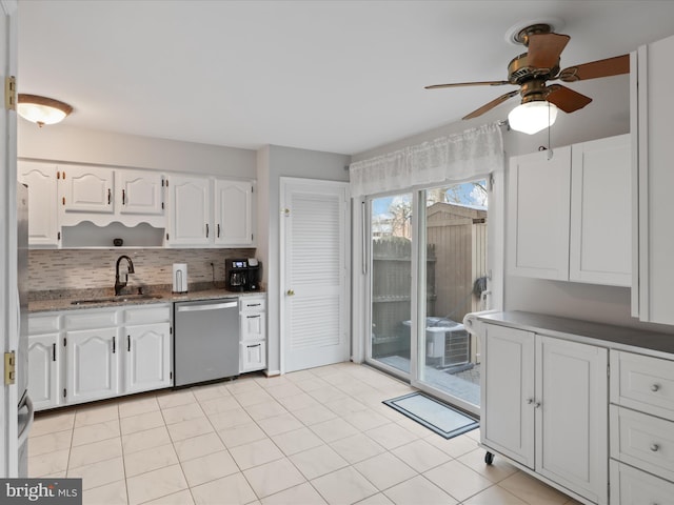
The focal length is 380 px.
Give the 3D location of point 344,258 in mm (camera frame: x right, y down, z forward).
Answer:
(94, 69, 4531)

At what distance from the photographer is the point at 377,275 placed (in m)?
4.41

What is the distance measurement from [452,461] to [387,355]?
1841mm

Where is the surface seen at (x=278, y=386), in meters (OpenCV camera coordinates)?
(-0.59, 1.35, 3.81)

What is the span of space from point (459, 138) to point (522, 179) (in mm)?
827

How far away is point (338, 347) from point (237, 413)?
62.9 inches

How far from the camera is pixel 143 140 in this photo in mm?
3748

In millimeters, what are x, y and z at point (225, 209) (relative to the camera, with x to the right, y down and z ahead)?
(-1208, -464, 4125)

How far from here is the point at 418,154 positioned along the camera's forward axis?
3.51m

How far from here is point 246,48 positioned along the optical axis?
6.80ft

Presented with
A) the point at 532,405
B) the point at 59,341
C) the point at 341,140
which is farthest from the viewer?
the point at 341,140

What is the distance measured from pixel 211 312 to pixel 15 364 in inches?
104

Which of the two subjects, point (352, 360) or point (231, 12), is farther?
point (352, 360)

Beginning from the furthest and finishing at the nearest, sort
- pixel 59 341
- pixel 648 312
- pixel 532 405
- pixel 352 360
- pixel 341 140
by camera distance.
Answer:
pixel 352 360, pixel 341 140, pixel 59 341, pixel 532 405, pixel 648 312

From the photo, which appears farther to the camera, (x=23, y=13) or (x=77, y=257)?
(x=77, y=257)

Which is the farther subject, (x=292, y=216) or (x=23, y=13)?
(x=292, y=216)

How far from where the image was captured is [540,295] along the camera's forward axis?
8.63 ft

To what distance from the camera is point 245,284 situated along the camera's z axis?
162 inches

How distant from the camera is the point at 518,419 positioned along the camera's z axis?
2.27m

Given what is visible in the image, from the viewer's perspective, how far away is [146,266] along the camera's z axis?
3.99 m

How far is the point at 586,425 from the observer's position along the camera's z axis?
194 cm

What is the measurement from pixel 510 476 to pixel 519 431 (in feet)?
1.09

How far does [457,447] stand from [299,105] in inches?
109
